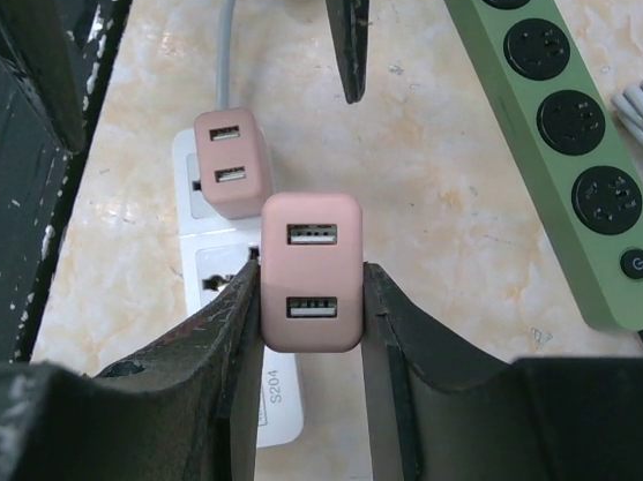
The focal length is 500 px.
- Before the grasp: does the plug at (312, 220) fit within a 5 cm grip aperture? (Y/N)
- Y
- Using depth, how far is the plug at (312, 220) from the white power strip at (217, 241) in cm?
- 13.1 cm
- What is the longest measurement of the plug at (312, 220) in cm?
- 3.8 cm
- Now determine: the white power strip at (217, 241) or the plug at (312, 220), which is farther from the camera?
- The white power strip
